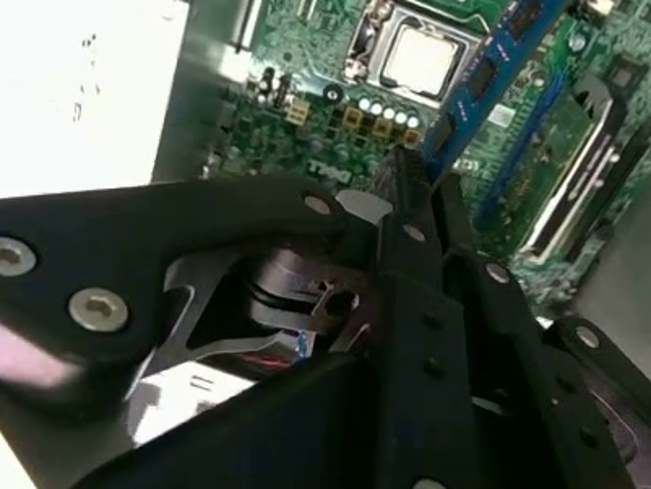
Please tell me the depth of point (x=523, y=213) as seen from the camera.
around 33.0 cm
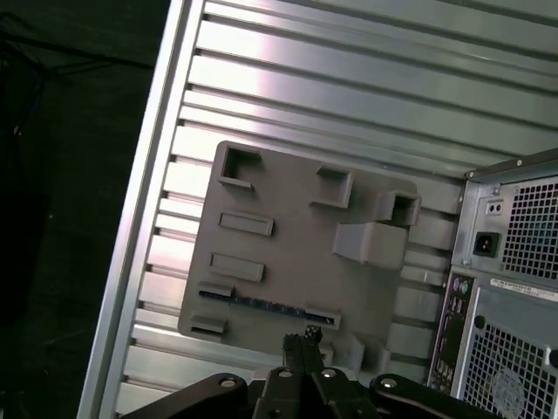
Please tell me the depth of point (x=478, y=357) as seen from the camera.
around 28.8 cm
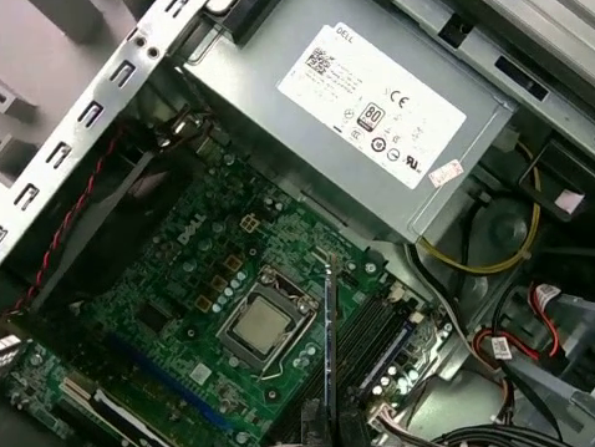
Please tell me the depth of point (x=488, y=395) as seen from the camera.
around 37.9 cm
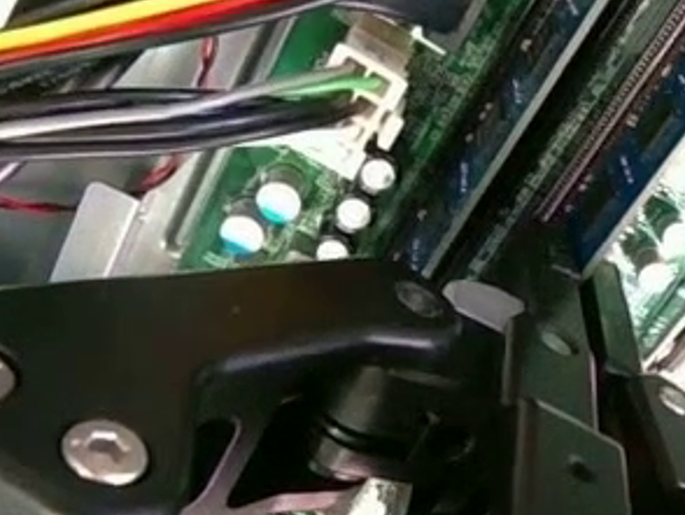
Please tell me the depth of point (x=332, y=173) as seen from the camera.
around 17.0 cm
